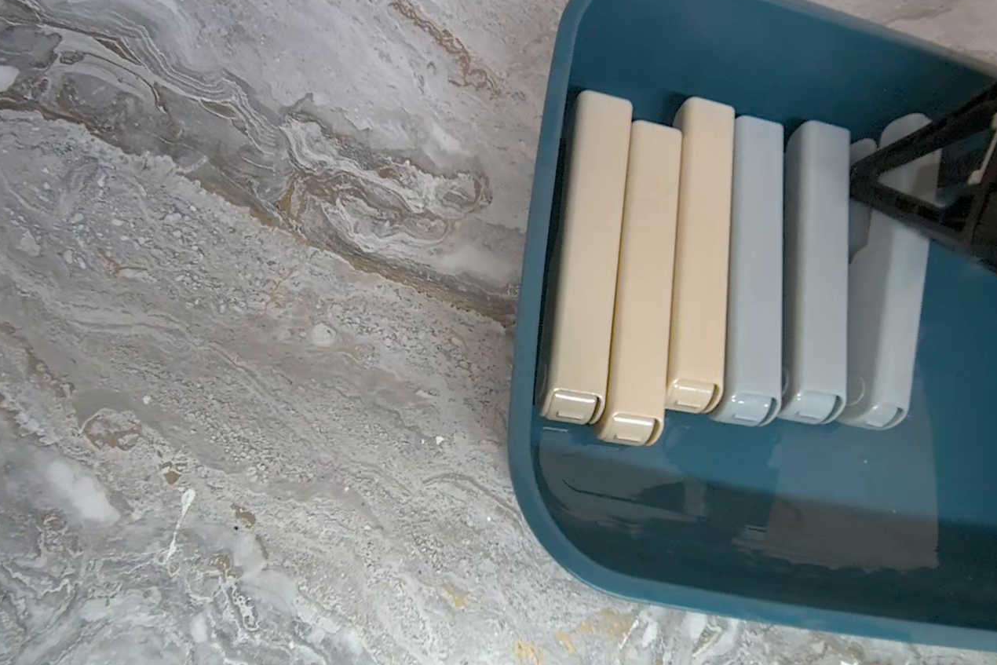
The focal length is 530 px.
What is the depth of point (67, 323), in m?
0.224
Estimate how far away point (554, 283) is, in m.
0.237
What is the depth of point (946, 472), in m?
0.289
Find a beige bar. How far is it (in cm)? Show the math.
Pixel: (648, 233)
Edges: (627, 444), (665, 126)
Size in pixels = √((665 - 627)² + (444 - 126)²) = 320 px
Physical size ≈ 14.1 cm
Depth = focal length × physical size / size in pixels = 530 × 14.1 / 320 = 23.4 cm
